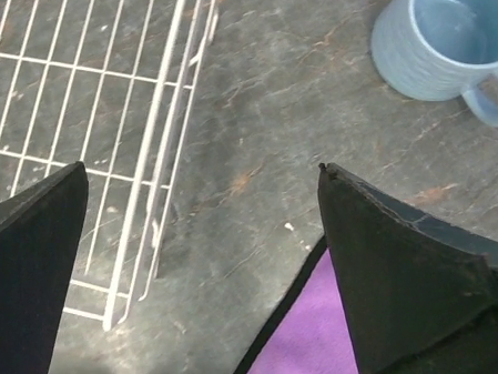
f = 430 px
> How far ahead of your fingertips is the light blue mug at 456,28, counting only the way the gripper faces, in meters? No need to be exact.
roughly 0.23 m
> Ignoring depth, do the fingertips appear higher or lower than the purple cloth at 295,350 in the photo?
higher
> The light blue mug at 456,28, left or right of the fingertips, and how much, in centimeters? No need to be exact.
23 cm to the right
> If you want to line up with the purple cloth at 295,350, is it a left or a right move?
right
